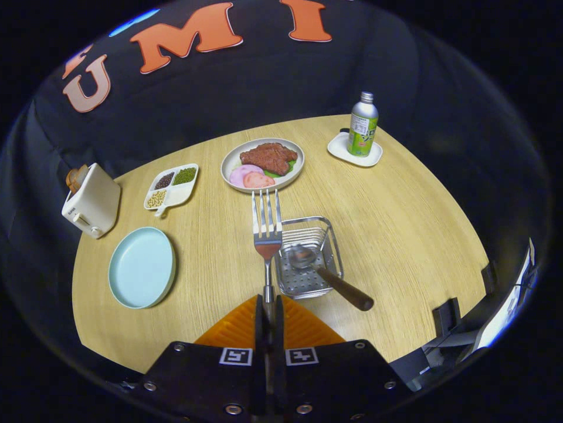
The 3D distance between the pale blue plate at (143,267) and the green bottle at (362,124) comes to 23.9 in.
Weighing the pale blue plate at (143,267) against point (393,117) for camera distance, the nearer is the pale blue plate at (143,267).
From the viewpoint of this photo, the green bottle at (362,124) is 14.4 in away.
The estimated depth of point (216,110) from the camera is 23.0 in.
